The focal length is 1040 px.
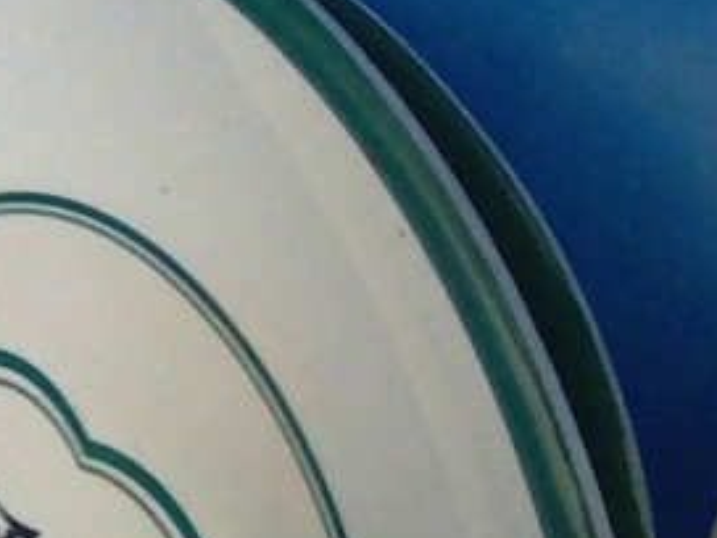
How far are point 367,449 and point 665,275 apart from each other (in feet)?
0.16

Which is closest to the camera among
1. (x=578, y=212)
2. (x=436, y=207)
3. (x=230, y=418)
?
(x=436, y=207)

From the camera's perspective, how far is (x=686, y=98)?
11.2cm

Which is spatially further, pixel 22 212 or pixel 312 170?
pixel 22 212

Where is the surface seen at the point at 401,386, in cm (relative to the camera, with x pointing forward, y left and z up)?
(7.6, -0.3, -0.9)

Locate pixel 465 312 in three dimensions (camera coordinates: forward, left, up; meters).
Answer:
(0.070, -0.007, -0.003)

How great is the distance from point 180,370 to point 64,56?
3.1cm

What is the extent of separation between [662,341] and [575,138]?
0.02 m

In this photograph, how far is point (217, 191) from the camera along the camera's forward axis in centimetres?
8.8

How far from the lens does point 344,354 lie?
80 mm

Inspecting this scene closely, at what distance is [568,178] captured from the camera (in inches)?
4.68

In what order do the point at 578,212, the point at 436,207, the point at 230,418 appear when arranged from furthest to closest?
the point at 578,212 > the point at 230,418 > the point at 436,207

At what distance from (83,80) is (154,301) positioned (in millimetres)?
21

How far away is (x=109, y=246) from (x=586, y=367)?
0.151 ft

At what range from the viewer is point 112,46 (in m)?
0.09

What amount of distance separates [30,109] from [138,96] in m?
0.02

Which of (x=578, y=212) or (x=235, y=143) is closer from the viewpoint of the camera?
(x=235, y=143)

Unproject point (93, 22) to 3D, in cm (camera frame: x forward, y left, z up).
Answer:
(9.3, 2.4, 2.2)

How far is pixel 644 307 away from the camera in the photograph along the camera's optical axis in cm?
11.5

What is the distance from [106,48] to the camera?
0.305 feet

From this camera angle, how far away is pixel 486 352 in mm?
70

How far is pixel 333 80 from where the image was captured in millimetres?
76

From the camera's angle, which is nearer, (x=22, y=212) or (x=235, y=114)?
(x=235, y=114)
